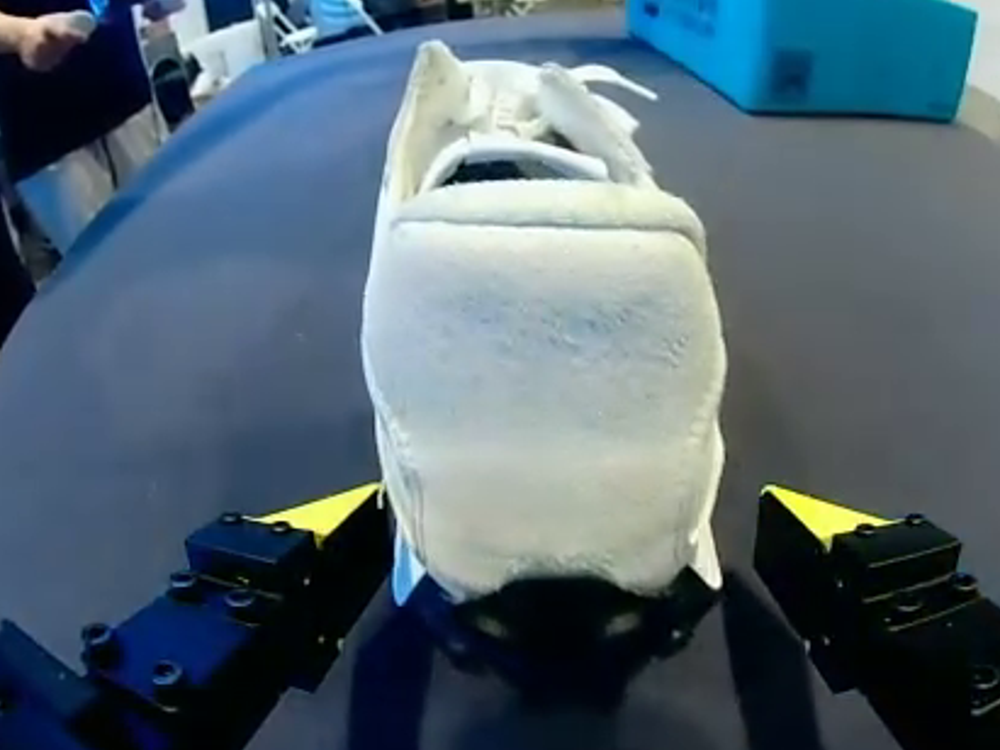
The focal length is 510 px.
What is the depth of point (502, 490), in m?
0.059
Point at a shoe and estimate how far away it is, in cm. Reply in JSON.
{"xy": [546, 354], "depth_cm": 5.3}
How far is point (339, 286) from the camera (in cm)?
23.7
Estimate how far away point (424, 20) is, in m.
2.300
